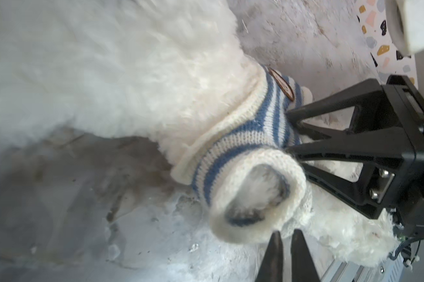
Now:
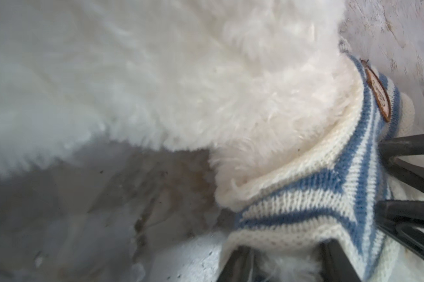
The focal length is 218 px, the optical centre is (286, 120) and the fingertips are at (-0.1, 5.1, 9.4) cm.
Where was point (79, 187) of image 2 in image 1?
[58, 193]
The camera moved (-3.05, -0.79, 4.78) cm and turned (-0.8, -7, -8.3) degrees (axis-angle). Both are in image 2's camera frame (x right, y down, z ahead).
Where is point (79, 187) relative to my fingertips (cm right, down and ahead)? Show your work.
Match in image 1: (58, 193)
Lens distortion: small
Without the rotation = (58, 193) rotated by (0.8, 7, 8.3) degrees = (102, 154)
Parallax in y = 154 - 187 = -33 px
Pixels from centre = 154 - 120 = 34 px
Depth = (focal length * move down - pixels from centre * move ahead) / parallax = (218 * (-0.79) - 34 * 4.78) / (-33) = (-172.22 - 162.52) / (-33) = -334.74 / (-33) = 10.1 cm
Right of the camera: about -9.6 cm
Down from the camera: about 2.9 cm
Offset = (right, down, depth) - fingertips = (-9.6, 2.9, 10.1) - (-0.1, 5.1, 9.4) = (-9.5, -2.2, 0.7) cm
Between the fingers? no
